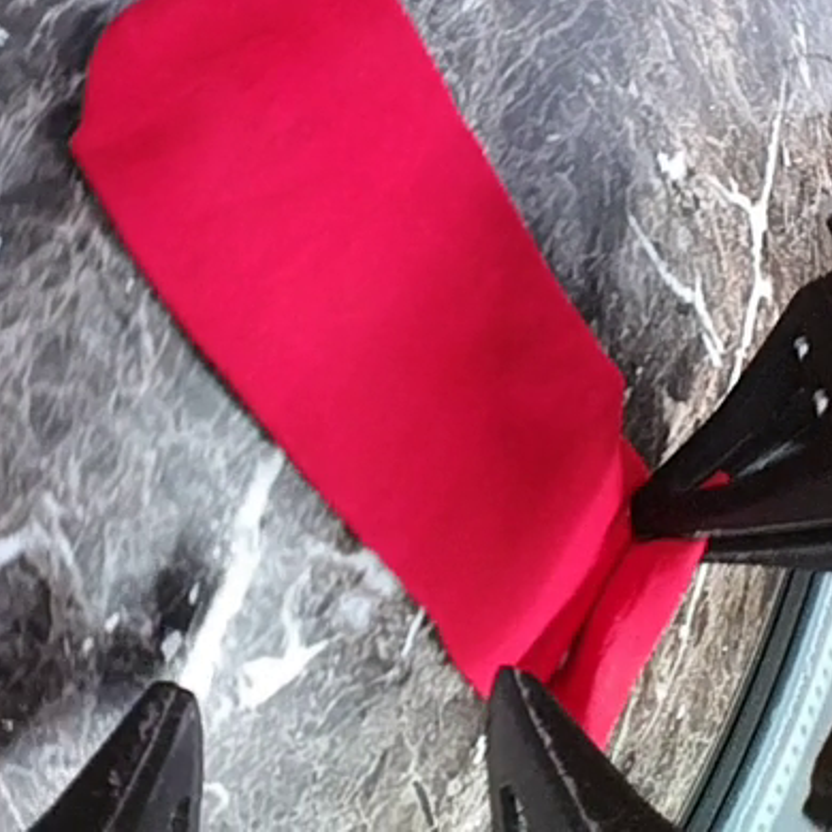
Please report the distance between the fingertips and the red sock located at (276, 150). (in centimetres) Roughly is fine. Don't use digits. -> nine centimetres
